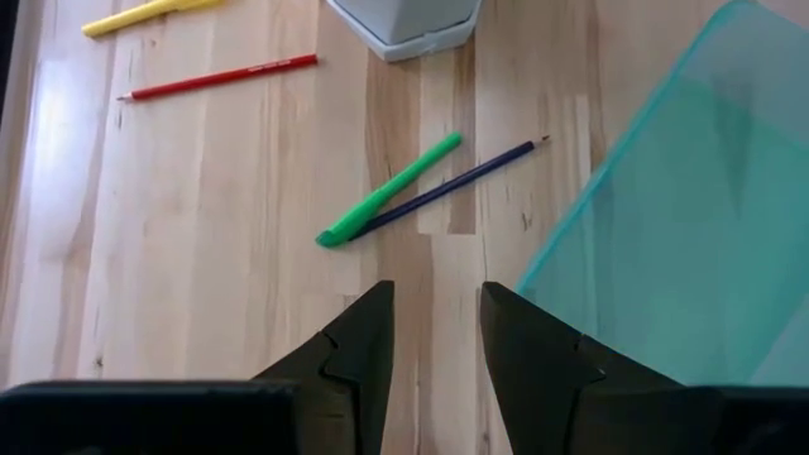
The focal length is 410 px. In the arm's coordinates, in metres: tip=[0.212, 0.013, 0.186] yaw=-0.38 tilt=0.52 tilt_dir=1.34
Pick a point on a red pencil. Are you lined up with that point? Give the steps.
Red pencil: pixel (218, 78)
Spot straight below the gripper: (444, 299)
Offset right in the picture ≈ -0.185 m
Offset up in the picture ≈ 0.181 m
Picture right, in the arm's axes = (cos(yaw), sin(yaw)) = (cos(-0.38), sin(-0.38)) = (0.929, -0.371)
Picture up, in the arm's axes = (-sin(yaw), cos(yaw)) = (0.371, 0.929)
Move = offset right · picture right + offset up · picture up = -0.185 · (0.929, -0.371) + 0.181 · (0.371, 0.929) = (-0.105, 0.237) m
Goal = tip + move = (0.212, 0.013) + (-0.105, 0.237) = (0.107, 0.250) m
Length of the move = √((-0.105)² + 0.237²) = 0.259 m
Lined up (within 0.02 m)? 0.259 ≥ 0.02, so no
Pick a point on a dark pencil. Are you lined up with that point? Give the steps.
Dark pencil: pixel (453, 185)
Spot straight below the gripper: (444, 299)
Offset right in the picture ≈ 0.007 m
Offset up in the picture ≈ 0.087 m
Picture right, in the arm's axes = (cos(yaw), sin(yaw)) = (cos(-0.38), sin(-0.38)) = (0.929, -0.371)
Picture up, in the arm's axes = (-sin(yaw), cos(yaw)) = (0.371, 0.929)
Move = offset right · picture right + offset up · picture up = 0.007 · (0.929, -0.371) + 0.087 · (0.371, 0.929) = (0.039, 0.078) m
Goal = tip + move = (0.212, 0.013) + (0.039, 0.078) = (0.251, 0.091) m
Length of the move = √(0.039² + 0.078²) = 0.087 m
Lined up (within 0.02 m)? 0.087 ≥ 0.02, so no
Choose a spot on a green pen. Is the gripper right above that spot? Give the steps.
Green pen: pixel (386, 194)
Spot straight below the gripper: (444, 299)
Offset right in the picture ≈ -0.044 m
Offset up in the picture ≈ 0.079 m
Picture right, in the arm's axes = (cos(yaw), sin(yaw)) = (cos(-0.38), sin(-0.38)) = (0.929, -0.371)
Picture up, in the arm's axes = (-sin(yaw), cos(yaw)) = (0.371, 0.929)
Move = offset right · picture right + offset up · picture up = -0.044 · (0.929, -0.371) + 0.079 · (0.371, 0.929) = (-0.012, 0.090) m
Goal = tip + move = (0.212, 0.013) + (-0.012, 0.090) = (0.200, 0.103) m
Length of the move = √((-0.012)² + 0.090²) = 0.091 m
Lined up (within 0.02 m)? 0.091 ≥ 0.02, so no
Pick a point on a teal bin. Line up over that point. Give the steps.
Teal bin: pixel (670, 240)
Spot straight below the gripper: (444, 299)
Offset right in the picture ≈ 0.167 m
Offset up in the picture ≈ 0.043 m
Picture right, in the arm's axes = (cos(yaw), sin(yaw)) = (cos(-0.38), sin(-0.38)) = (0.929, -0.371)
Picture up, in the arm's axes = (-sin(yaw), cos(yaw)) = (0.371, 0.929)
Move = offset right · picture right + offset up · picture up = 0.167 · (0.929, -0.371) + 0.043 · (0.371, 0.929) = (0.171, -0.022) m
Goal = tip + move = (0.212, 0.013) + (0.171, -0.022) = (0.383, -0.009) m
Length of the move = √(0.171² + (-0.022)²) = 0.172 m
Lined up before moving (within 0.02 m)? 0.172 ≥ 0.02, so no
